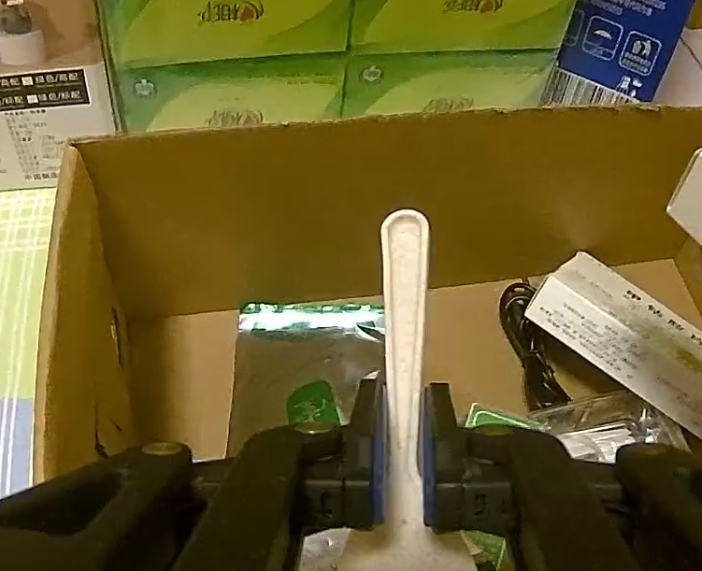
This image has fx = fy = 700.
Prompt: The open cardboard box located at (329, 195) is how far from the camera, in millimetres?
Response: 300

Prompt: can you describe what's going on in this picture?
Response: a gripper with dark fingers is holding a pale, long-handled utensil upright over an open cardboard box. inside the box there's a shiny packet, a coiled black cable, a white carton and some clear plastic packaging. behind it are green packages, a blue package and a white box, with a checkered cloth showing on the left.

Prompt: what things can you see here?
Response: cardboard box, pale utensil, black cable, shiny packet, white cartons, clear plastic packaging, green packages, blue package, checkered cloth

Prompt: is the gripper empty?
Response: no, it's holding something

Prompt: Length of the straight line joining the spot at (668, 241) and the open cardboard box located at (329, 195), in millimetres?
Response: 214

Prompt: How far does the spot at (179, 15) lie from the point of view of this shot, in millimetres?
Response: 326

